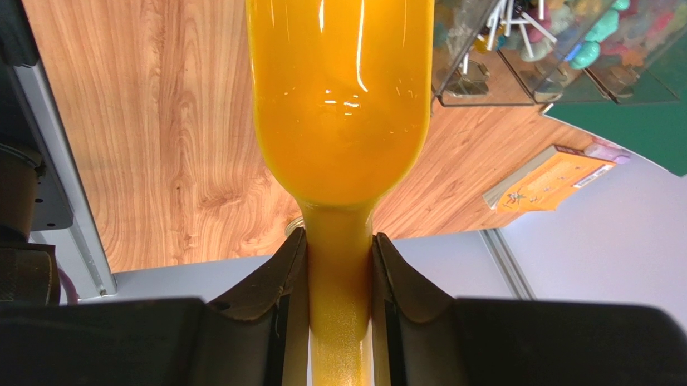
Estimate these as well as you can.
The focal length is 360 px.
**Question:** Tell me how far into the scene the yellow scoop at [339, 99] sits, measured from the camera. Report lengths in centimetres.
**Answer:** 10 centimetres

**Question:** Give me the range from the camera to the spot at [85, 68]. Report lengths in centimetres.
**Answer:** 21 centimetres

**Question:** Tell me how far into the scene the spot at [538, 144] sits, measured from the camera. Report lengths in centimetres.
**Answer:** 47 centimetres

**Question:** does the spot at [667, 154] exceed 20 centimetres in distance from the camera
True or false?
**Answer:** true

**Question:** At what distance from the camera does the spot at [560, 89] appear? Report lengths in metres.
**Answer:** 0.29 metres

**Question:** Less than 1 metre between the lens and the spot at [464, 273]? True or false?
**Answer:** true

